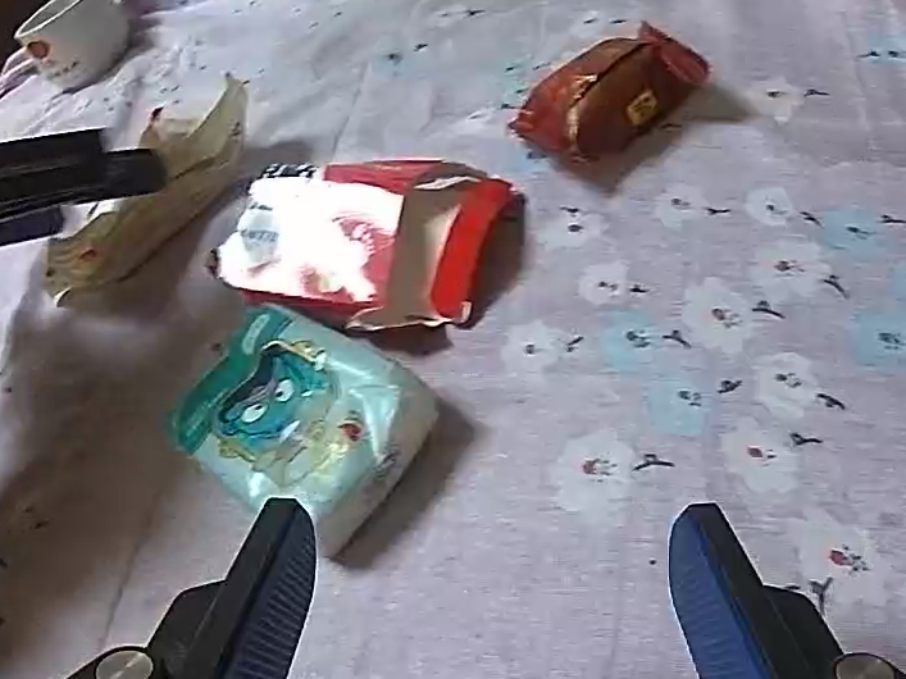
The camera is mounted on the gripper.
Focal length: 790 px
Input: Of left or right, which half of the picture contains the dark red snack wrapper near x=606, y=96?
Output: right
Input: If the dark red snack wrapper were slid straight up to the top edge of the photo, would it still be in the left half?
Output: no
